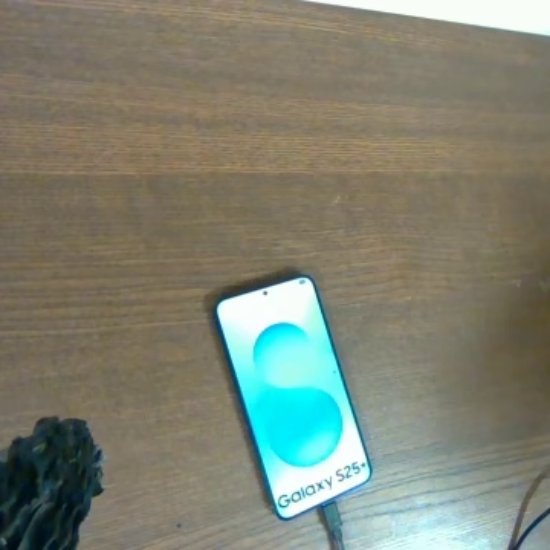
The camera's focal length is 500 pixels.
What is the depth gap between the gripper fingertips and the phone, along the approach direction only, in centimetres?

21.5 centimetres

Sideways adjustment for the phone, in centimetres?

left 3.8 centimetres

